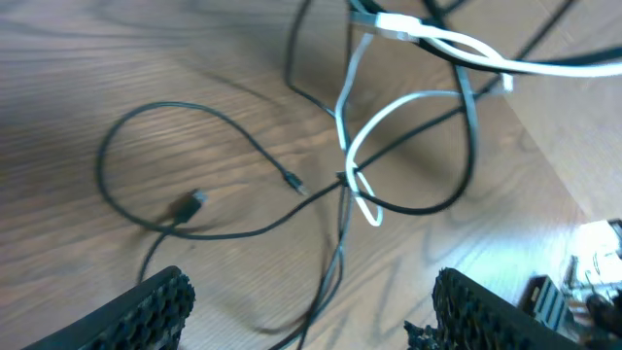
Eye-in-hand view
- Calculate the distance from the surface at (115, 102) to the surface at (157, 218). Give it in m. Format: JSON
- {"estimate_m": 0.126}
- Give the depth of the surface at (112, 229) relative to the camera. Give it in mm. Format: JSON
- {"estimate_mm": 270}
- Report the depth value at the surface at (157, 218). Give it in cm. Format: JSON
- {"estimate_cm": 29.2}
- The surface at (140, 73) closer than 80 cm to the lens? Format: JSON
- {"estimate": true}
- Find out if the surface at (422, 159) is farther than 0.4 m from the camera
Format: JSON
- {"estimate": true}
